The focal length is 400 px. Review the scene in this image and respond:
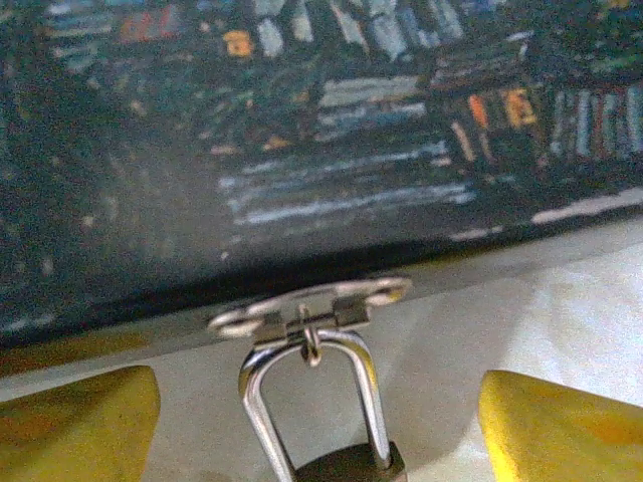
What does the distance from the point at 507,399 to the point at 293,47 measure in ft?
0.257

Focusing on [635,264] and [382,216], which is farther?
[635,264]

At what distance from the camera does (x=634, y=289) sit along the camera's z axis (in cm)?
13.3

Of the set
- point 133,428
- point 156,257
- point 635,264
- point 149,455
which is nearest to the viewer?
point 156,257

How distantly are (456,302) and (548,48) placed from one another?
0.303ft

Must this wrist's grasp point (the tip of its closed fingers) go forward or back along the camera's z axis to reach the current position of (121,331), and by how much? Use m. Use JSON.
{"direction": "back", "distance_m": 0.052}

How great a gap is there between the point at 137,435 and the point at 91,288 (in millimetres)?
65

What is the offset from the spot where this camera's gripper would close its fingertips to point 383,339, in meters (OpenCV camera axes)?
(0.020, -0.005, 0.027)

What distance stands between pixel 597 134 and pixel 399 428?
97 mm

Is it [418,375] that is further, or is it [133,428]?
[418,375]

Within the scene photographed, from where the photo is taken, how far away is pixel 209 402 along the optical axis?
11.2cm

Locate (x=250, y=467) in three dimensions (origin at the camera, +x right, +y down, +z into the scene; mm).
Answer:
(-18, 61, 108)

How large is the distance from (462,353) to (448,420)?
0.066ft

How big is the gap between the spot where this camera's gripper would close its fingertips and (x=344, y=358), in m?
0.026

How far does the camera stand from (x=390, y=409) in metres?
0.116

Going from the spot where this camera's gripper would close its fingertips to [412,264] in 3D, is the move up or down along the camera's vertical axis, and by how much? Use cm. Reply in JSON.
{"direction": "up", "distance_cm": 3.2}

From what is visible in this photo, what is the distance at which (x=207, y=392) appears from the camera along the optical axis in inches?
4.43

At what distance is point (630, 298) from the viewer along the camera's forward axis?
5.19 inches

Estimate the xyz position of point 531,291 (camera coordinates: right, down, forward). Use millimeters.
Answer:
(72, 16, 129)

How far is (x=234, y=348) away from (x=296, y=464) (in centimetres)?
3.6

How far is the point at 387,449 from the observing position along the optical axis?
0.092 m

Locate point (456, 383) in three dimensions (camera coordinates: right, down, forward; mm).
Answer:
(43, 42, 119)

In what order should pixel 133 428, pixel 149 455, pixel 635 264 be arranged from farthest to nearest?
pixel 635 264 → pixel 149 455 → pixel 133 428

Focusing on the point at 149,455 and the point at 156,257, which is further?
the point at 149,455

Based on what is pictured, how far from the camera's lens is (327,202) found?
4.0 cm

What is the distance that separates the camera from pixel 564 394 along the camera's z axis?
3.01 inches

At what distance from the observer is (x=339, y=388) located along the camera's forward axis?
0.116 m
